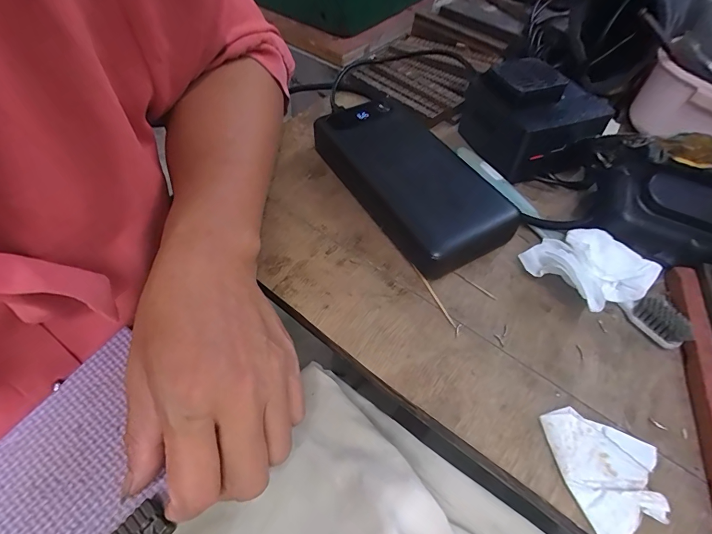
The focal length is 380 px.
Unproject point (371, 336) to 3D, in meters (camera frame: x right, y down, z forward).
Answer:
(0.008, 0.039, 0.213)

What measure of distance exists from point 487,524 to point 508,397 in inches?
2.52

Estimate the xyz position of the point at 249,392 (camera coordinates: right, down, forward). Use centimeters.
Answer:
(-4.7, 5.5, 16.9)

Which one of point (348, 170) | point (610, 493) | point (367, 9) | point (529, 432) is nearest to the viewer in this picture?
point (610, 493)

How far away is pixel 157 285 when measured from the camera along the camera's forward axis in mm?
182

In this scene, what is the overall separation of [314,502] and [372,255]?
13.9cm

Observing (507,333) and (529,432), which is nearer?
(529,432)

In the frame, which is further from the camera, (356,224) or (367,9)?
(367,9)

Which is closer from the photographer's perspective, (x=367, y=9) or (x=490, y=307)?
(x=490, y=307)

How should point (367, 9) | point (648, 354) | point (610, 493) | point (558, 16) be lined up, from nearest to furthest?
1. point (610, 493)
2. point (648, 354)
3. point (558, 16)
4. point (367, 9)

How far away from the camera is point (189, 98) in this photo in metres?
0.25

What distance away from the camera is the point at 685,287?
0.725 feet

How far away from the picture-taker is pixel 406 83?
0.34 m

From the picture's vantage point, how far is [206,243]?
0.658ft

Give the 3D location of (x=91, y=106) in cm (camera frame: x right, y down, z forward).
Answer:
(-12.3, -7.5, 17.8)

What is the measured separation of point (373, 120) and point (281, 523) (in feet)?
0.86

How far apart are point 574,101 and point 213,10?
0.25 meters

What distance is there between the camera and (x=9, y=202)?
0.561 ft

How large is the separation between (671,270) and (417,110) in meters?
0.22

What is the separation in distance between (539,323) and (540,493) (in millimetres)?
86

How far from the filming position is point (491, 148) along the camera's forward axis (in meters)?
0.29

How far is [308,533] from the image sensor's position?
178 millimetres

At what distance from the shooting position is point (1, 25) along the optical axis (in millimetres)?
148
